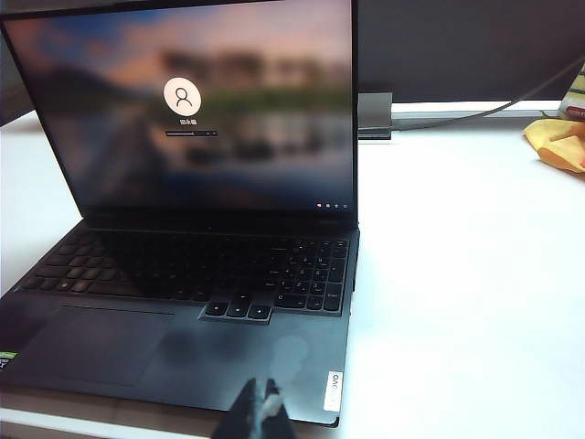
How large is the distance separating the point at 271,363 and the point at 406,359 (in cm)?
11.3

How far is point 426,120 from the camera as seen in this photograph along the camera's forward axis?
78.2 cm

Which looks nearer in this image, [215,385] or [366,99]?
[215,385]

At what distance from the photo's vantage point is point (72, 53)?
0.420 metres

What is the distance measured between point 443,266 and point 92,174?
16.45 inches

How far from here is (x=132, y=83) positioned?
427mm

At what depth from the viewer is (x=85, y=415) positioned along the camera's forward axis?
325 mm

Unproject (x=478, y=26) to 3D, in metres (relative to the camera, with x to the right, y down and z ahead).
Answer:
(0.309, -0.327, 0.715)

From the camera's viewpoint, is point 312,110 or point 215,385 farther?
point 312,110

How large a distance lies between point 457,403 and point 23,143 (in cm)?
92.3

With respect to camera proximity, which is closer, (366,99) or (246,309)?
(246,309)

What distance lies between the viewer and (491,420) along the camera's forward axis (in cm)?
30.0

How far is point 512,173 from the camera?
23.43 inches

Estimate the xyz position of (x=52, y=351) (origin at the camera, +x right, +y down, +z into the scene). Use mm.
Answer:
(-213, 116, 362)

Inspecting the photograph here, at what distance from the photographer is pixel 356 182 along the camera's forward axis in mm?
449

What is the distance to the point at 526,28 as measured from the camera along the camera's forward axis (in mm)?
704

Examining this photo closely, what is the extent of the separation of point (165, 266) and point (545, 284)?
0.385m
